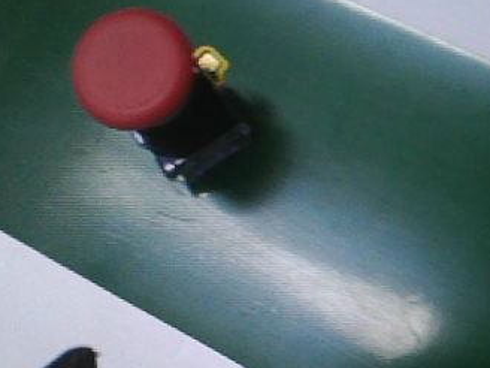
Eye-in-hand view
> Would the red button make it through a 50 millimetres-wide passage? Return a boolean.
True
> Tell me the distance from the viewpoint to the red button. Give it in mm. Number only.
203
